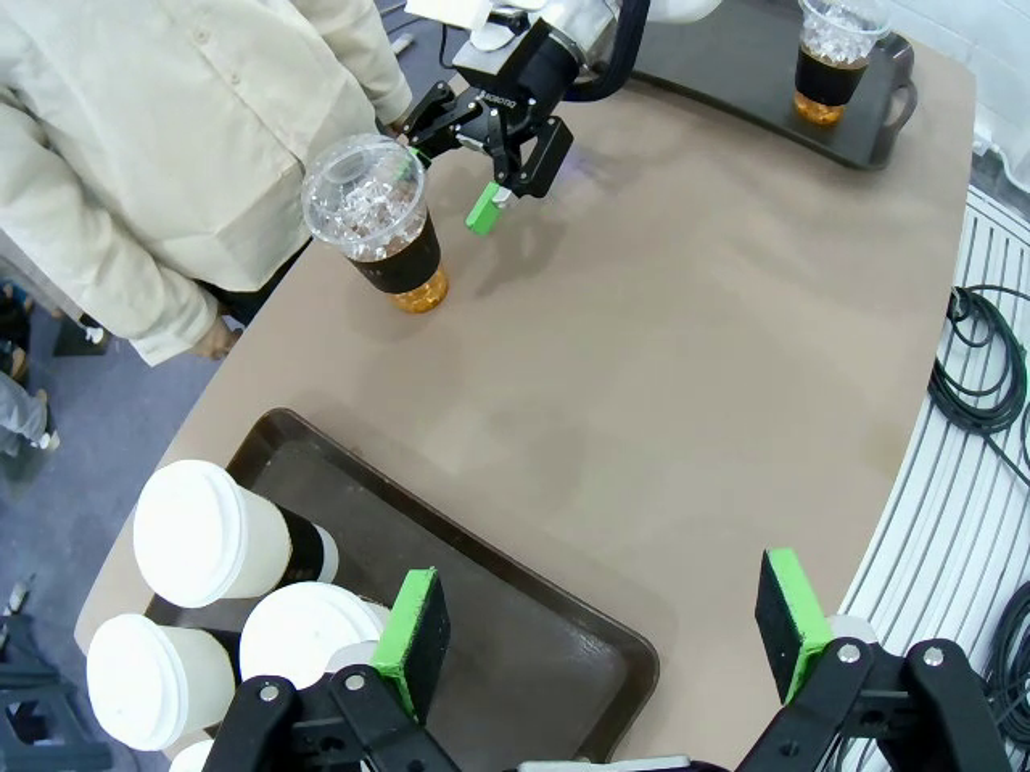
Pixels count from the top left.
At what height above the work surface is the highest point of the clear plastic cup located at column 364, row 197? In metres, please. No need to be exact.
0.17

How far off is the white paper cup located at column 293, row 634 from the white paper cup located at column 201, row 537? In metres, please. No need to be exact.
0.08

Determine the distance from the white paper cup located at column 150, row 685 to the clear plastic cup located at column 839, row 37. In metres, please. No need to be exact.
0.75

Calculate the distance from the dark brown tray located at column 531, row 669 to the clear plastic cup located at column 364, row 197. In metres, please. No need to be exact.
0.37

